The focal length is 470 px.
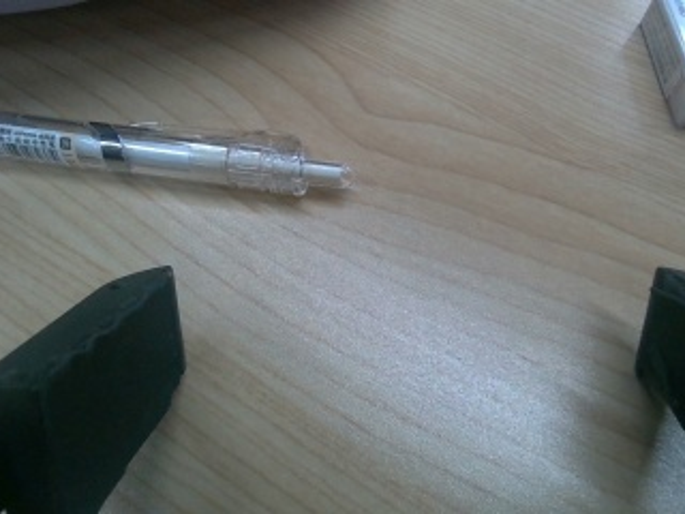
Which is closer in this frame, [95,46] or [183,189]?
[183,189]

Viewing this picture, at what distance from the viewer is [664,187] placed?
111mm

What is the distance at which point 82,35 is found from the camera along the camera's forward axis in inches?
5.76

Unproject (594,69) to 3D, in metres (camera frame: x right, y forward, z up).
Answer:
(0.073, 0.130, 0.054)

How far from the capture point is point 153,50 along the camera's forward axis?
0.466 ft

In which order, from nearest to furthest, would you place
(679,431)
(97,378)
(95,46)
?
(97,378) < (679,431) < (95,46)

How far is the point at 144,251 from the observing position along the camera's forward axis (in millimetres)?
111

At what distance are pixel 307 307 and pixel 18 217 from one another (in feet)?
0.25

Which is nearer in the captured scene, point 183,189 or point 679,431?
point 679,431

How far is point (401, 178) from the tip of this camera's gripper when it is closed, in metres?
0.03

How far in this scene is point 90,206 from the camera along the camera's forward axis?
118mm

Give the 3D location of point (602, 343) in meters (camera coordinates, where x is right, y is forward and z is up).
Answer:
(0.055, 0.096, -0.018)

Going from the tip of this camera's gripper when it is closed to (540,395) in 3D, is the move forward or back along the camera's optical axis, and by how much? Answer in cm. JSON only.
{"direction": "back", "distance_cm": 2.0}

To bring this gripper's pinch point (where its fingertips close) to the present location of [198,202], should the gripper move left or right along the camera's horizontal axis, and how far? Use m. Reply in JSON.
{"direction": "left", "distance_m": 0.050}

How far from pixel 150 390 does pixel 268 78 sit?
0.309 ft

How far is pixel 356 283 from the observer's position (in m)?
0.10

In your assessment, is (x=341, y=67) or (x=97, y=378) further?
(x=341, y=67)

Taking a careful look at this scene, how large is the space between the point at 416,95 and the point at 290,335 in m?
0.07

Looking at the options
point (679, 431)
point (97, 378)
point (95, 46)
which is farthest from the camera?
point (95, 46)

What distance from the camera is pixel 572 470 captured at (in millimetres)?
85

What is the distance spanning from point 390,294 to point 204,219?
4.9 centimetres

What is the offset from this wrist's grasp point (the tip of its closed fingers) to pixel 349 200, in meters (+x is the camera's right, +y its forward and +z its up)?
(-0.013, 0.003, 0.020)

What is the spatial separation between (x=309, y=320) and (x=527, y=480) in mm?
53

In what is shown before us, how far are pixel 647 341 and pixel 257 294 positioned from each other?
0.253 ft

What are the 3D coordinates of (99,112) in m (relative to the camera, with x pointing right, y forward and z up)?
(-0.067, 0.132, 0.040)

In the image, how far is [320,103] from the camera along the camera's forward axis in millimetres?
129

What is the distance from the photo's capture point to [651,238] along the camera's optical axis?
10.5cm
